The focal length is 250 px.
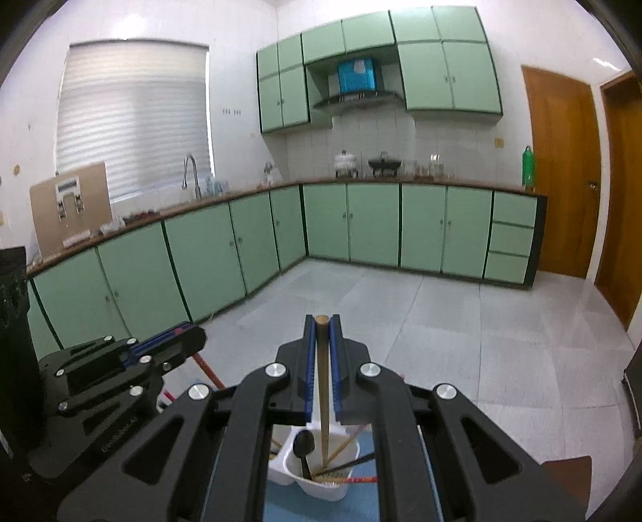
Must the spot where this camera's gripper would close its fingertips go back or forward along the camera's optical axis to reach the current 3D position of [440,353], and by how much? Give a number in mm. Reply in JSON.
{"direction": "forward", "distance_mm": 977}

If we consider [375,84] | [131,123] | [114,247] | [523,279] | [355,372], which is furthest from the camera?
[375,84]

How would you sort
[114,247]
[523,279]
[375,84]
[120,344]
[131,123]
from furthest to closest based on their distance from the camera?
1. [375,84]
2. [523,279]
3. [131,123]
4. [114,247]
5. [120,344]

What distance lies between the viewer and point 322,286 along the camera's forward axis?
1.932 metres

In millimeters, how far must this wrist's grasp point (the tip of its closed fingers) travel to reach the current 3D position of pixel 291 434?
196

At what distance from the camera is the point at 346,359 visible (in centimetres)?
8.4

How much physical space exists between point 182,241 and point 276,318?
76.6cm

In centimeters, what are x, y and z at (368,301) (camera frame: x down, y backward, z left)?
(26.2, -165.4, -32.2)

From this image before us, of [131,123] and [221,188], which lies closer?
[131,123]

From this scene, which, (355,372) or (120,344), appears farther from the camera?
(120,344)

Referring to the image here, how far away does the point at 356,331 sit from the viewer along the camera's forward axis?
1.376 metres

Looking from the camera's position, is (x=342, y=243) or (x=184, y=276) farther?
(x=342, y=243)

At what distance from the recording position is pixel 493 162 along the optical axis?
166.8cm

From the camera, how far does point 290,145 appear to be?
2675mm

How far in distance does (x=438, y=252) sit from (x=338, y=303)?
89.0cm

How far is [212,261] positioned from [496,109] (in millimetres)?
2288

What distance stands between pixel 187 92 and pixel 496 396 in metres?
2.927

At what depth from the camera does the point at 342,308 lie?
161.1 centimetres

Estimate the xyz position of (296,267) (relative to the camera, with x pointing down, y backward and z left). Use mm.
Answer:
(40, -2301, 239)

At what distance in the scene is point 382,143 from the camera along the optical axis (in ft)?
7.083

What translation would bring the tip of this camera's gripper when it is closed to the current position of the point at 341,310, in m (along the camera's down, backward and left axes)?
(0.269, -1.460, -0.128)

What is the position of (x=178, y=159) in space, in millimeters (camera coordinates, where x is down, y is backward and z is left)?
(-855, -1644, 1179)

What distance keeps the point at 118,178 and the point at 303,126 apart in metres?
1.783

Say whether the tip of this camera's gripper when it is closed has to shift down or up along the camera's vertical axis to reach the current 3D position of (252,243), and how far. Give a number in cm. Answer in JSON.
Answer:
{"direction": "up", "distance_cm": 18.7}

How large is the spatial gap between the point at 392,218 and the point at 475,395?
143.5 centimetres

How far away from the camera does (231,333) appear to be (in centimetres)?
141.2

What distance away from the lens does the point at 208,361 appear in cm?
117.2
